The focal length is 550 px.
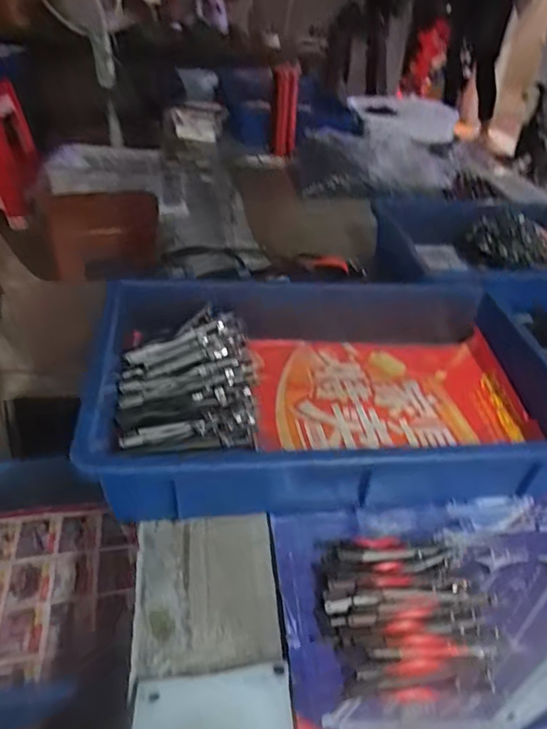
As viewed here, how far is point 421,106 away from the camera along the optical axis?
1536mm

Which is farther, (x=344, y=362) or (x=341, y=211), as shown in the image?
(x=341, y=211)

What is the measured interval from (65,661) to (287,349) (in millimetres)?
388

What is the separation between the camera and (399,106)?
154.2cm

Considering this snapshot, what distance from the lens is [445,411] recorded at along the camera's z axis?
57.0 centimetres

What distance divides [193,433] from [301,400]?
0.150 meters

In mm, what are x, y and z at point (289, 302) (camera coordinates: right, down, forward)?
(20, -67, 633)

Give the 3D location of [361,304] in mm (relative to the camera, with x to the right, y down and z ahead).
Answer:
(104, -68, 652)

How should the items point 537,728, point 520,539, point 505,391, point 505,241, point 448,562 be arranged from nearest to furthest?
point 537,728 → point 448,562 → point 520,539 → point 505,391 → point 505,241

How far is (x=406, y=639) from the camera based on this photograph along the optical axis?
13.32 inches

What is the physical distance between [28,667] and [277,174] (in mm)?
1080

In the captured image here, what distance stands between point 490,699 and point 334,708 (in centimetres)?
10.3

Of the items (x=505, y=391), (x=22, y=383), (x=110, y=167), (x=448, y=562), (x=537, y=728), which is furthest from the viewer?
(x=110, y=167)

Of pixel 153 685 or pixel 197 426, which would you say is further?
pixel 197 426

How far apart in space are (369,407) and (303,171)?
83.1 cm

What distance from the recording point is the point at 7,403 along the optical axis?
106.6cm

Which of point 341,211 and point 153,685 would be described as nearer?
point 153,685

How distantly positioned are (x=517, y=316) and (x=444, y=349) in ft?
0.432

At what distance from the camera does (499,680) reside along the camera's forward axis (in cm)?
32.9

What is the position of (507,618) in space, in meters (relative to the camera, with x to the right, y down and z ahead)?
(0.171, 0.185, 0.368)

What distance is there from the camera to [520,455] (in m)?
0.420

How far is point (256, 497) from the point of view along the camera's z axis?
0.420 meters

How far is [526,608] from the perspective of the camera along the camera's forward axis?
37.8cm
